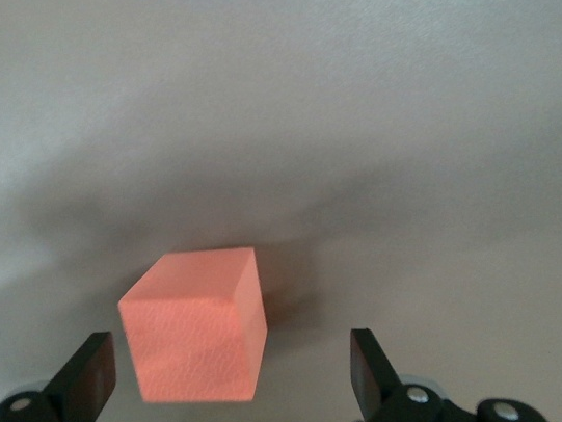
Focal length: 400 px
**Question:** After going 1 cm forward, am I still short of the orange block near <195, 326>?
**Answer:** Yes

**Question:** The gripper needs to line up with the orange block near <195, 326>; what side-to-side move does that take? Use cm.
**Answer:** Left 2.0 cm

